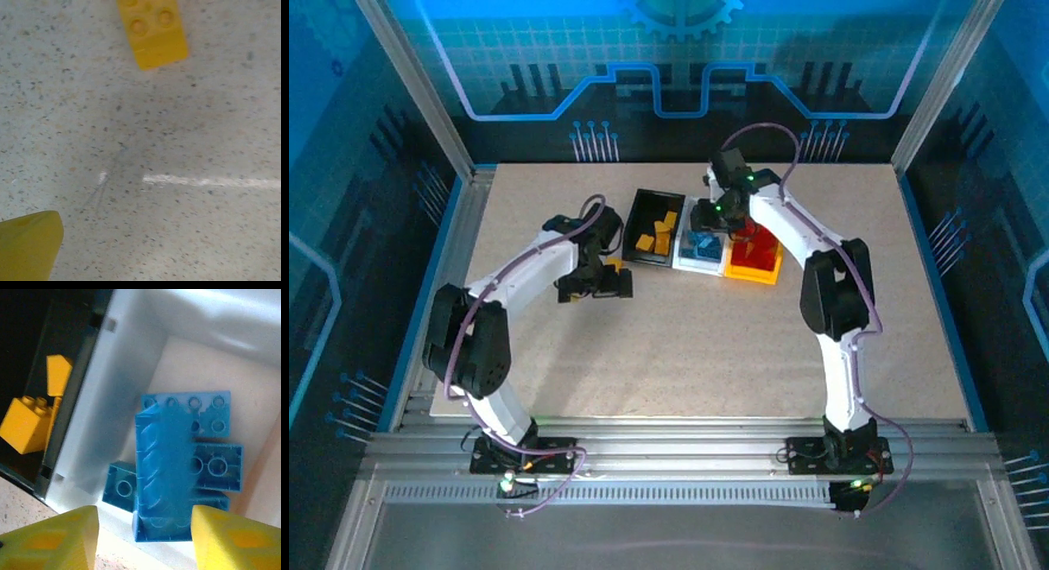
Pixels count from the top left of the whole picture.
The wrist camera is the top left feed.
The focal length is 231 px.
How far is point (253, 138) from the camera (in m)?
0.170
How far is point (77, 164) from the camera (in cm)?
17.6
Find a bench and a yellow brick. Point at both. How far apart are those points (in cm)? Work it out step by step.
Bench: at (249, 118), depth ≈ 16.5 cm
Yellow brick: at (155, 32), depth ≈ 12.9 cm
Difference across the image ≈ 7.9 cm
Depth difference = 16.5 − 12.9 = 3.6 cm
Total distance = √(difference across the image² + depth difference²) = √(7.9² + 3.6²) = 8.7 cm
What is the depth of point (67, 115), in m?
0.163
